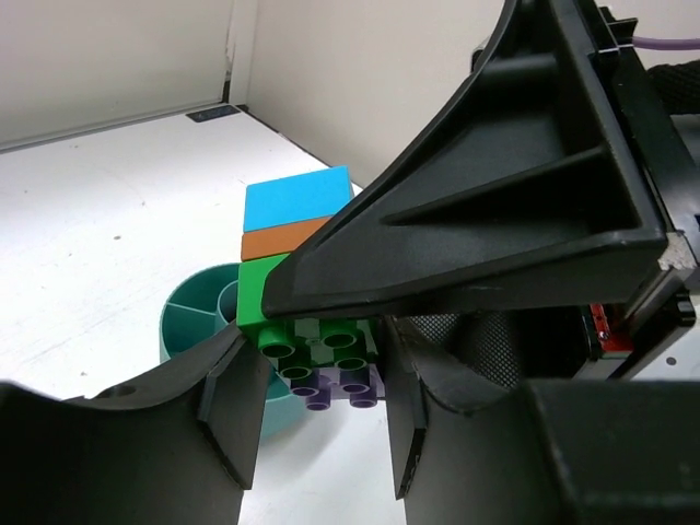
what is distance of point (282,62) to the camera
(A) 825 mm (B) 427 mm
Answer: (A) 825 mm
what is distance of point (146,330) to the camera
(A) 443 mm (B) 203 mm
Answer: (A) 443 mm
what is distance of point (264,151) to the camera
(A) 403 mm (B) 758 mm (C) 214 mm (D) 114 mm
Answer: (B) 758 mm
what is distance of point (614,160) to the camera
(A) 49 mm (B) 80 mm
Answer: (B) 80 mm
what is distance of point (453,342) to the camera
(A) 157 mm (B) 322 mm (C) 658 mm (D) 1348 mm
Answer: (A) 157 mm
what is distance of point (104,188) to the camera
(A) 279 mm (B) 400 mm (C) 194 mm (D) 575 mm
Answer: (D) 575 mm
